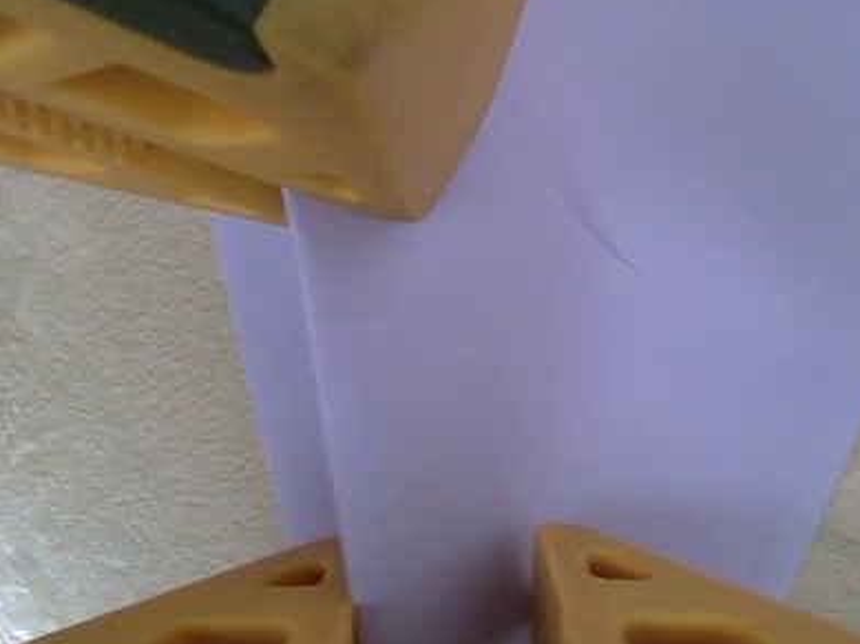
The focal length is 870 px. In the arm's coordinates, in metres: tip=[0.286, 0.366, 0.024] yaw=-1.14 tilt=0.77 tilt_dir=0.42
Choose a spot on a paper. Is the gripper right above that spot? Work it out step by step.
Paper: pixel (637, 326)
Where the gripper would land: (459, 568)
Offset right in the picture ≈ 0.022 m
Offset up in the picture ≈ 0.027 m
Picture right, in the arm's axes = (cos(yaw), sin(yaw)) = (cos(-1.14), sin(-1.14)) = (0.418, -0.909)
Picture up, in the arm's axes = (-sin(yaw), cos(yaw)) = (0.909, 0.418)
Move = offset right * picture right + offset up * picture up = 0.022 * (0.418, -0.909) + 0.027 * (0.909, 0.418) = (0.034, -0.009) m
New position = tip + move = (0.286, 0.366) + (0.034, -0.009) = (0.320, 0.357) m
Length of the move = sqrt(0.034^2 + (-0.009)^2) = 0.035 m
Lined up (within 0.02 m)? 0.035 >= 0.02, so no
